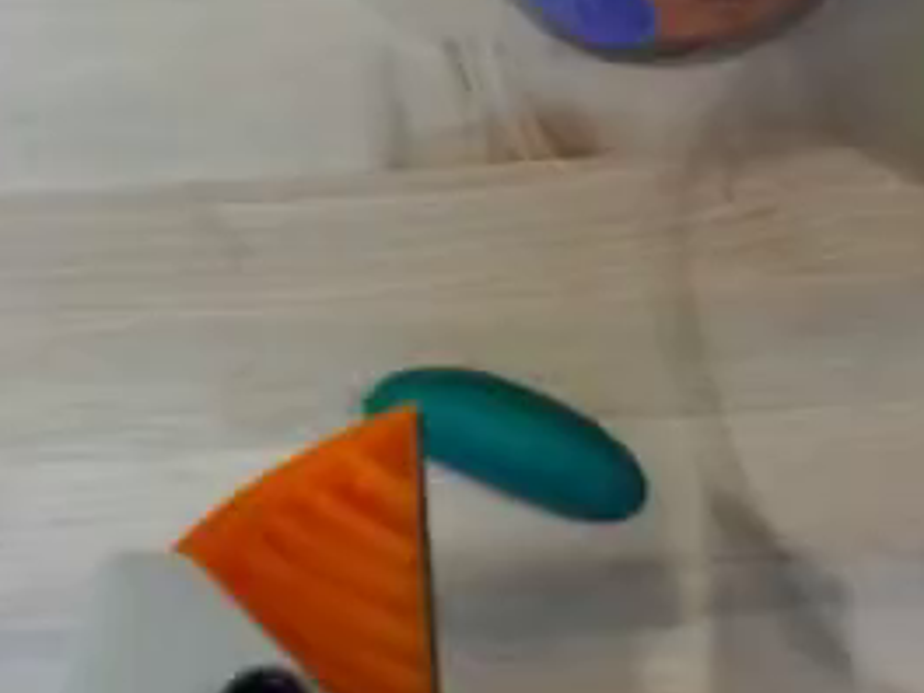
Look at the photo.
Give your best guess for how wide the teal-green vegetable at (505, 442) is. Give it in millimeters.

33 millimeters

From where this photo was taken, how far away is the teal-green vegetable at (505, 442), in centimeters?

38.6 centimeters

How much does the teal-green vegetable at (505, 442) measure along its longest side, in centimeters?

9.0 centimeters

